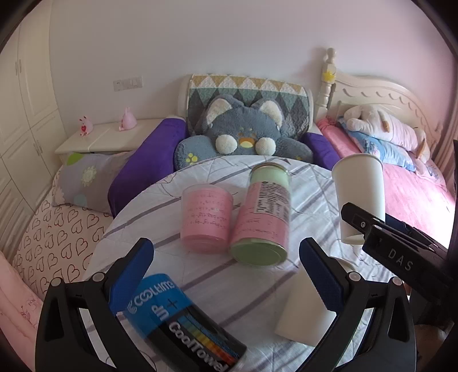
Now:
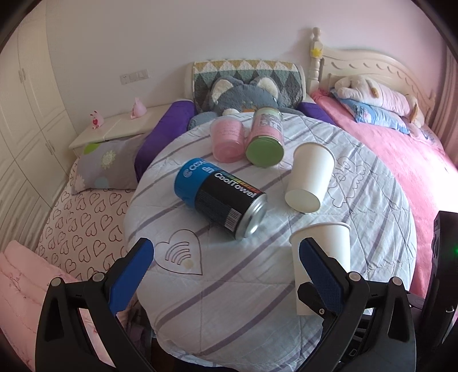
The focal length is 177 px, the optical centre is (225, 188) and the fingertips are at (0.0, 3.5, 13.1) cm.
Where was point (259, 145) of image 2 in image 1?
[251, 246]
